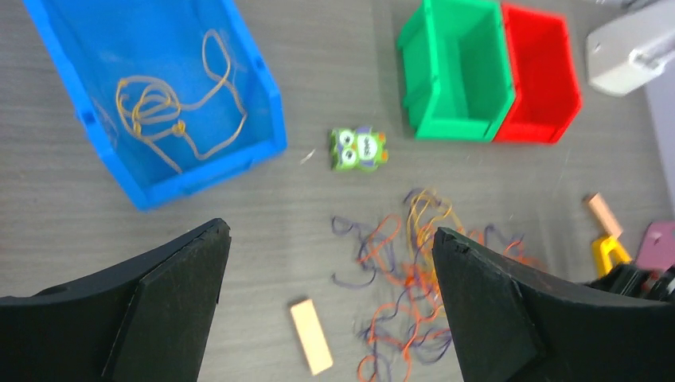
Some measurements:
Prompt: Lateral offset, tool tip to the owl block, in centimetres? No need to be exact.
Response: From here, 3 cm to the right.

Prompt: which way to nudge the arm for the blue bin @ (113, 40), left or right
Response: Confirmed: left.

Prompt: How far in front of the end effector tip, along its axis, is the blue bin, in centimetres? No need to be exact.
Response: About 28 cm along the axis.

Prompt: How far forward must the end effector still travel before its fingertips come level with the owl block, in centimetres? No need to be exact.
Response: Approximately 22 cm.

